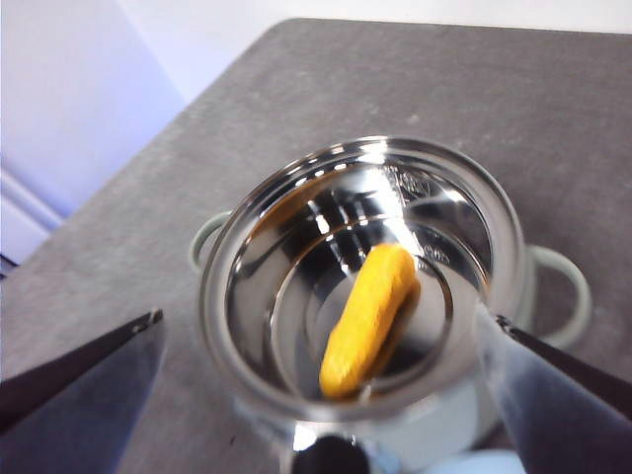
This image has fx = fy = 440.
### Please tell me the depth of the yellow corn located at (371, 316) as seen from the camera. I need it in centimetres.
Approximately 34.6 centimetres.

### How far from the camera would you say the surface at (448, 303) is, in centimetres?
Around 38.1 centimetres.

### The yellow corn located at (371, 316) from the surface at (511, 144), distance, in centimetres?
Best guess: 29.7 centimetres.

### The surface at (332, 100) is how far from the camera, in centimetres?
I'd say 68.3 centimetres.

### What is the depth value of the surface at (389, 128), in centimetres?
Close to 59.9 centimetres.

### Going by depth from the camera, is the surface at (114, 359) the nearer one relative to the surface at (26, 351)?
Yep

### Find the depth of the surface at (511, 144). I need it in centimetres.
I'd estimate 51.4 centimetres.

